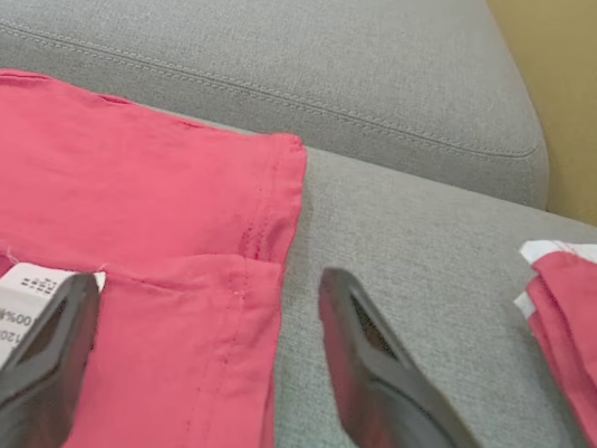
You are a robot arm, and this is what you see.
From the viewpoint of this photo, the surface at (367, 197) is 0.278 m away.
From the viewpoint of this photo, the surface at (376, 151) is 0.445 m away.
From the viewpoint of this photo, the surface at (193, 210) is 0.206 m away.
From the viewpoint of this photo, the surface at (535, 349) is 0.212 m away.
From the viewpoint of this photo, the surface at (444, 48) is 0.556 m away.
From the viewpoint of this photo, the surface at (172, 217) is 0.202 m away.
